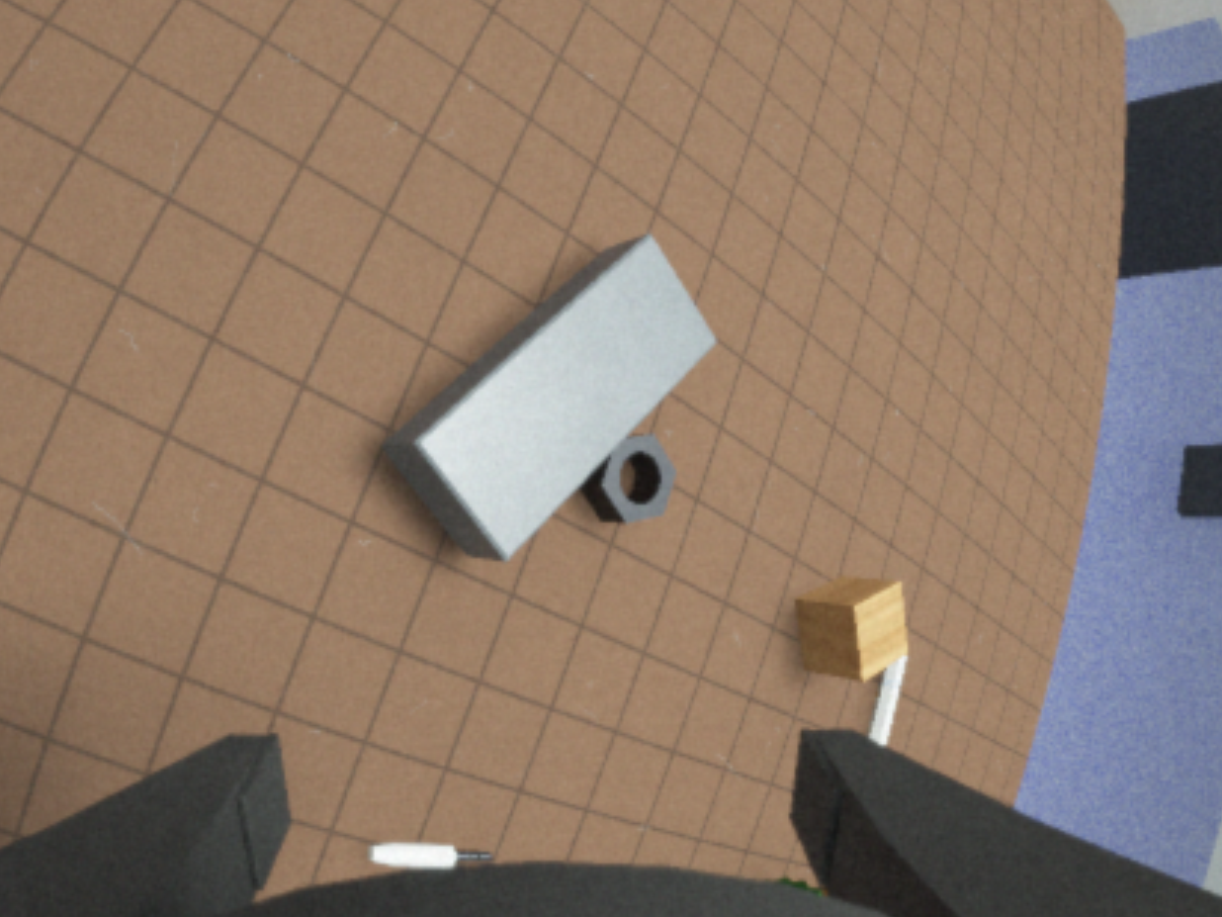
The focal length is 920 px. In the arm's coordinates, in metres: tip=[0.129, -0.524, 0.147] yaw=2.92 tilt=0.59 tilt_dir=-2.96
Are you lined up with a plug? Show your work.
Plug: at (422, 856)
Spot straight below the gripper: (277, 642)
Error right in the picture ≈ 0.037 m
Error up in the picture ≈ -0.065 m
Picture right, in the arm's axes = (cos(yaw), sin(yaw)) = (cos(2.92), sin(2.92)) = (-0.976, 0.220)
Picture up, in the arm's axes = (-sin(yaw), cos(yaw)) = (-0.220, -0.976)
Move = error right * picture right + error up * picture up = 0.037 * (-0.976, 0.220) + (-0.065) * (-0.220, -0.976) = (-0.022, 0.072) m
Goal = tip + move = (0.129, -0.524) + (-0.022, 0.072) = (0.107, -0.452) m
Length of the move = sqrt((-0.022)^2 + 0.072^2) = 0.075 m
Lined up (within 0.02 m)? 0.075 >= 0.02, so no
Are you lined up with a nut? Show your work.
Nut: at (645, 482)
Spot straight below the gripper: (277, 642)
Error right in the picture ≈ 0.119 m
Error up in the picture ≈ 0.041 m
Picture right, in the arm's axes = (cos(yaw), sin(yaw)) = (cos(2.92), sin(2.92)) = (-0.976, 0.220)
Picture up, in the arm's axes = (-sin(yaw), cos(yaw)) = (-0.220, -0.976)
Move = error right * picture right + error up * picture up = 0.119 * (-0.976, 0.220) + 0.041 * (-0.220, -0.976) = (-0.125, -0.014) m
Goal = tip + move = (0.129, -0.524) + (-0.125, -0.014) = (0.004, -0.538) m
Length of the move = sqrt((-0.125)^2 + (-0.014)^2) = 0.126 m
Lined up (within 0.02 m)? 0.126 >= 0.02, so no
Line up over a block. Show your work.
Block: at (553, 399)
Spot straight below the gripper: (277, 642)
Error right in the picture ≈ 0.072 m
Error up in the picture ≈ 0.064 m
Picture right, in the arm's axes = (cos(yaw), sin(yaw)) = (cos(2.92), sin(2.92)) = (-0.976, 0.220)
Picture up, in the arm's axes = (-sin(yaw), cos(yaw)) = (-0.220, -0.976)
Move = error right * picture right + error up * picture up = 0.072 * (-0.976, 0.220) + 0.064 * (-0.220, -0.976) = (-0.084, -0.047) m
Goal = tip + move = (0.129, -0.524) + (-0.084, -0.047) = (0.045, -0.571) m
Length of the move = sqrt((-0.084)^2 + (-0.047)^2) = 0.096 m
Lined up to begin with (within 0.02 m)? 0.096 >= 0.02, so no
